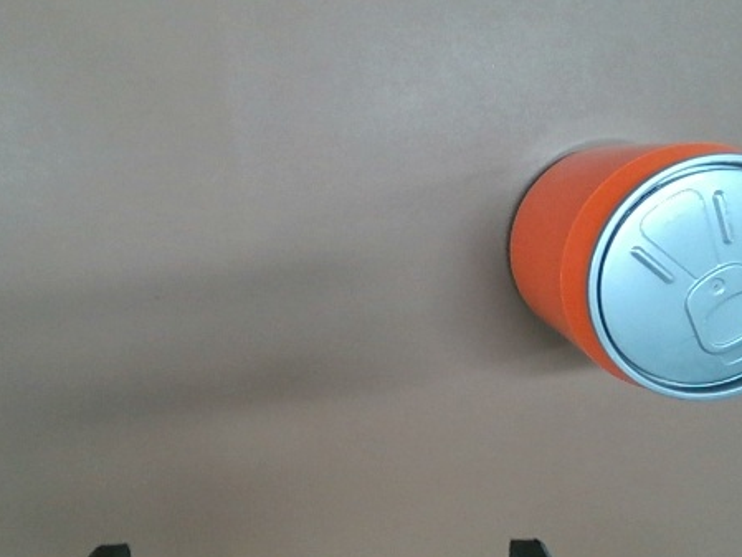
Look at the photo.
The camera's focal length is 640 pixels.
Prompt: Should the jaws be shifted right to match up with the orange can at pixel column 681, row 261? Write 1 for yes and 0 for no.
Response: 1

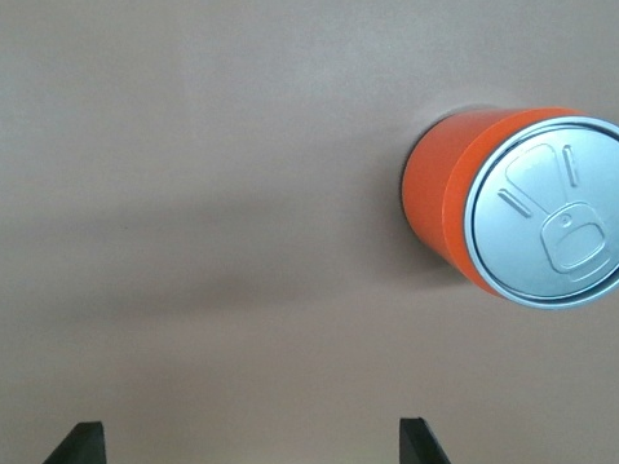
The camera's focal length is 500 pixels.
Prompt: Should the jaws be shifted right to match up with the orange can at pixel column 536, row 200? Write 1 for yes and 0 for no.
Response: 1

